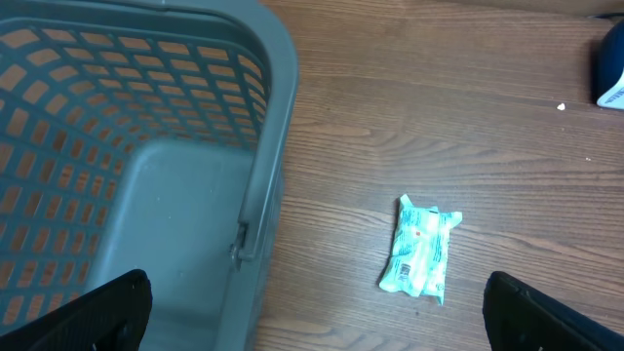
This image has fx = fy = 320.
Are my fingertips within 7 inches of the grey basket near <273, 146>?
Yes.
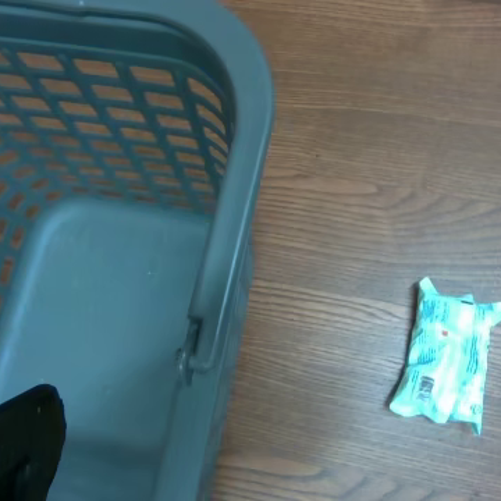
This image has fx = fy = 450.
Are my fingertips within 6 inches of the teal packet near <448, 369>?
No.
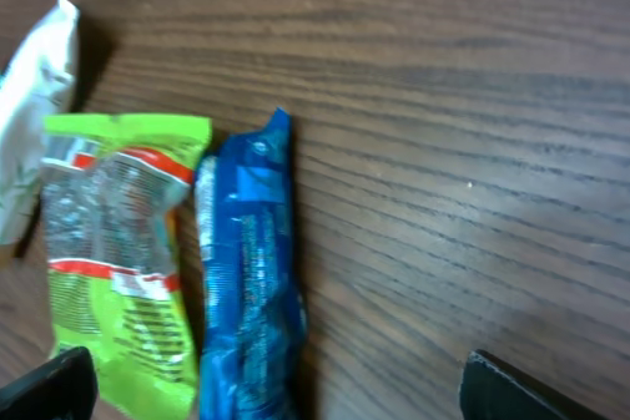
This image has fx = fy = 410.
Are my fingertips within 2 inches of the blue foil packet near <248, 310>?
No.
